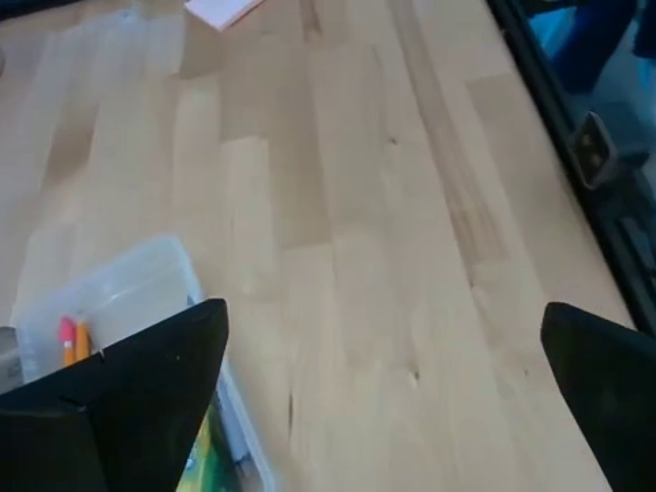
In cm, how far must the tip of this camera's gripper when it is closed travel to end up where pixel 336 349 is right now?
21.5

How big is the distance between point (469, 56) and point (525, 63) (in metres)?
0.053

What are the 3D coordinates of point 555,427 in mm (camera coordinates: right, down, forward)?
(141, 113, 267)

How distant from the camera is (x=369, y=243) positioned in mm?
352

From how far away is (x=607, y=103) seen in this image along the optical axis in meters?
0.303

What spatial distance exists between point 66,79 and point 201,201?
0.919ft

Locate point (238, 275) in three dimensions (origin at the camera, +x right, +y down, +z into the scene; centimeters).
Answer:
(-7.2, 2.4, 36.1)

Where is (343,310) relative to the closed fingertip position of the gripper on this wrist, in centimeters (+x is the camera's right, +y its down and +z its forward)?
(-0.2, 2.8, 22.1)

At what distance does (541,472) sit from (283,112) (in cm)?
36.6

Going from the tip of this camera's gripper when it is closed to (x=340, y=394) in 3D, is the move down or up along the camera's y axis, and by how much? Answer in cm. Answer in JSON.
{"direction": "down", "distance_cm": 8.1}

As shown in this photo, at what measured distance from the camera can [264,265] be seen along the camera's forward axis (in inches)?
14.21

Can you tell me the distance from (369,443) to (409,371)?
54mm

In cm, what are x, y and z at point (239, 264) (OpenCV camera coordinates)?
(-7.2, 1.5, 36.6)

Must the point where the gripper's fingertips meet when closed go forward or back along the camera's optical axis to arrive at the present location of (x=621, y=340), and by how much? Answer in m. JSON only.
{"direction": "back", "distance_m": 0.029}

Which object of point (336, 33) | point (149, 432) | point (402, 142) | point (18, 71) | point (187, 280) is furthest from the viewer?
point (18, 71)

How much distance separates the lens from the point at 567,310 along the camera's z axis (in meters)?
0.097

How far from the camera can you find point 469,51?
0.432 m

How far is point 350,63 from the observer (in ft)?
1.492

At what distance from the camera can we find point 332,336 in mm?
322

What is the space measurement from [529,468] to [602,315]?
0.372ft

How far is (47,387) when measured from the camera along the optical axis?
2.55 inches

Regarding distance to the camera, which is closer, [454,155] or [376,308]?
[376,308]

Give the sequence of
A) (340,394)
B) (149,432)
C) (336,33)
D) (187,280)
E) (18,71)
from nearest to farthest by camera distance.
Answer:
1. (149,432)
2. (340,394)
3. (187,280)
4. (336,33)
5. (18,71)

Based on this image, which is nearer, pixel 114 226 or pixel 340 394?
pixel 340 394

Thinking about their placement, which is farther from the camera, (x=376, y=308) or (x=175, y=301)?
(x=175, y=301)

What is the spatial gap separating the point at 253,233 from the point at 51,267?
189 mm

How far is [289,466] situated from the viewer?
0.939 ft
